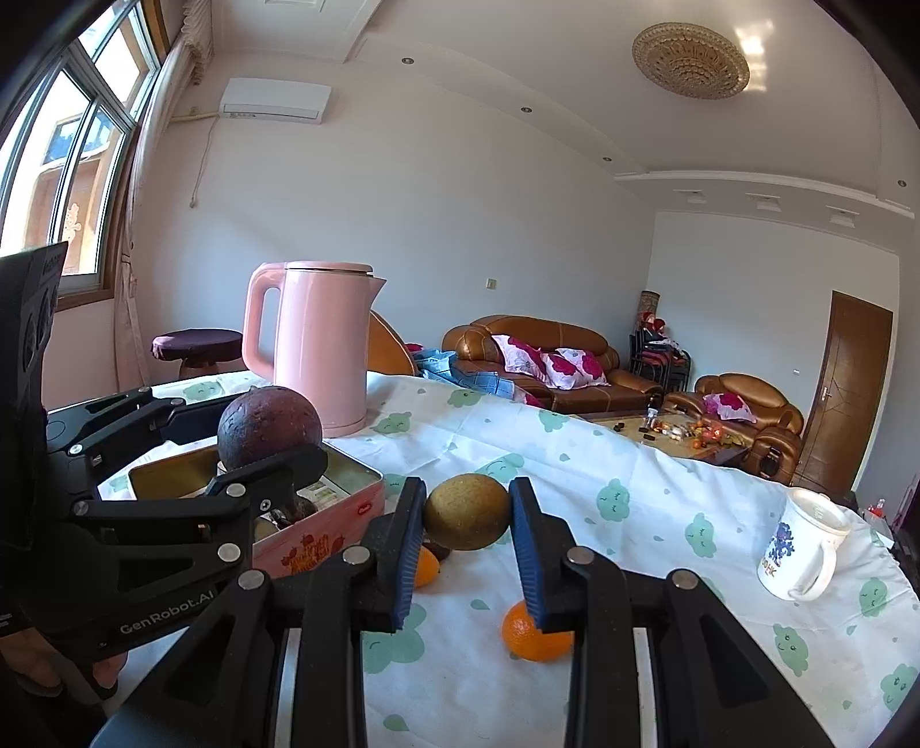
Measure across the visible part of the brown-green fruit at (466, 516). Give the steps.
Physical size ≈ 2.5 cm
Opposite edges: (466, 473), (466, 550)
Apparent size = 550 - 473 = 77 px
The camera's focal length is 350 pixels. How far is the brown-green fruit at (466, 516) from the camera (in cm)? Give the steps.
Distance = focal length · physical size / apparent size = 350 · 2.5 / 77 = 11.4 cm
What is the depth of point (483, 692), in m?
0.15
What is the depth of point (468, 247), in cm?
279.6
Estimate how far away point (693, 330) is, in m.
3.66
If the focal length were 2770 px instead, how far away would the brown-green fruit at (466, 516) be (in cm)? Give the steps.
Distance = focal length · physical size / apparent size = 2770 · 2.5 / 77 = 89.9 cm
